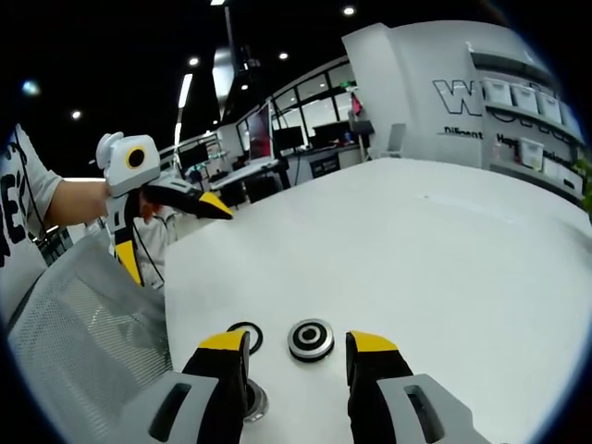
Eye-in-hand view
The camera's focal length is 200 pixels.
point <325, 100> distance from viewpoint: 3.113 m
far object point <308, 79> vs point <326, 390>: Point <308, 79>
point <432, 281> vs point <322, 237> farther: Point <322, 237>
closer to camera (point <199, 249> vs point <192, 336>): Point <192, 336>
